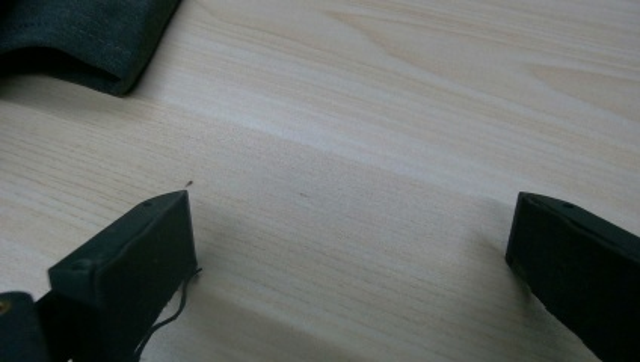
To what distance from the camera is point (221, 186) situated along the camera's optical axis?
119mm

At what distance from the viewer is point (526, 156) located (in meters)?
0.122

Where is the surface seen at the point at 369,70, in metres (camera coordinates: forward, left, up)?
(0.142, -0.021, 0.048)

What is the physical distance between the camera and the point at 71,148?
127 mm

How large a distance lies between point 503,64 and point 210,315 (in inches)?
6.02

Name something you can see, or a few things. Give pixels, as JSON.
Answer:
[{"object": "garment", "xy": [76, 38]}]

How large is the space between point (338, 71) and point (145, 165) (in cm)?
8.7

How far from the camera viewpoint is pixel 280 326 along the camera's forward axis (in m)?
0.100

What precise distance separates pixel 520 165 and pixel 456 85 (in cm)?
4.2

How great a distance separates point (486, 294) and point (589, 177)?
0.061 metres

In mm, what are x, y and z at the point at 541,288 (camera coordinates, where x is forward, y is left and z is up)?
(78, -53, -26)

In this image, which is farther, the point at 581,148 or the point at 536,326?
the point at 581,148

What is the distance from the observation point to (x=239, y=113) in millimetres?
133

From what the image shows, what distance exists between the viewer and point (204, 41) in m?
0.151

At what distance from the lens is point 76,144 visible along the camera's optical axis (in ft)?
0.420

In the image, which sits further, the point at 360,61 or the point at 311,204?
the point at 360,61

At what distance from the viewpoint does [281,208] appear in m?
0.115
